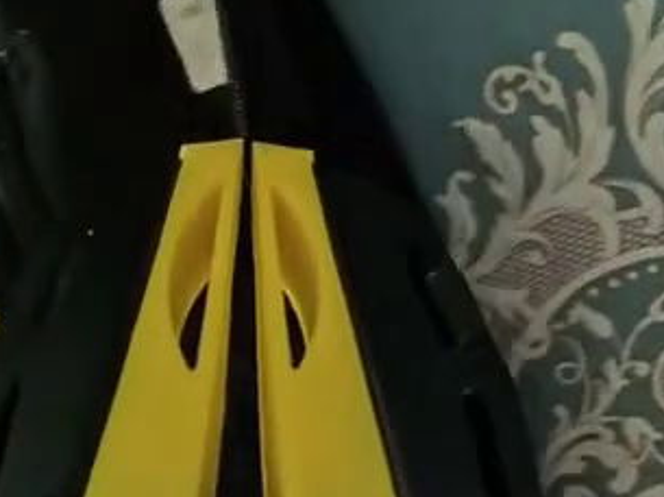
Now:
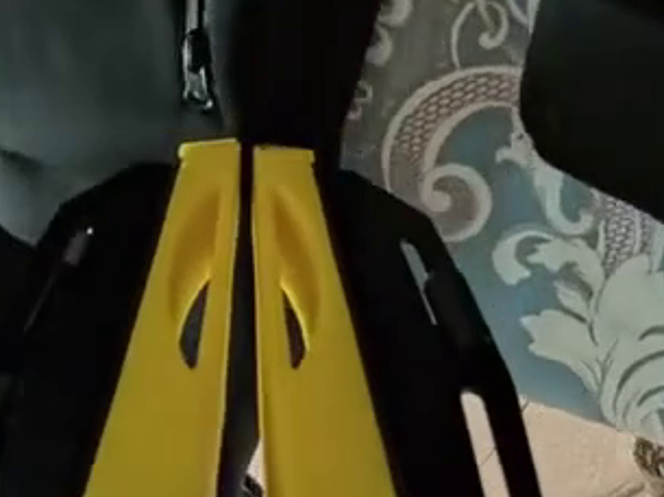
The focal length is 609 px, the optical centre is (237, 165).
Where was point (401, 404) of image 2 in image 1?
on the gripper
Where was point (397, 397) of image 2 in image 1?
on the gripper
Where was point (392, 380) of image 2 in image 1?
on the gripper
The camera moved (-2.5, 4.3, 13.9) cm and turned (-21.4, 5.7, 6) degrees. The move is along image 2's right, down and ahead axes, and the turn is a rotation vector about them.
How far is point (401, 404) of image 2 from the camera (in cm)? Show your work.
Match in image 1: it moves with the camera, so can't triangulate
Depth ≈ 7.2 cm
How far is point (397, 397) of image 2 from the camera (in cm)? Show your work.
Match in image 1: it moves with the camera, so can't triangulate
Depth ≈ 7.2 cm
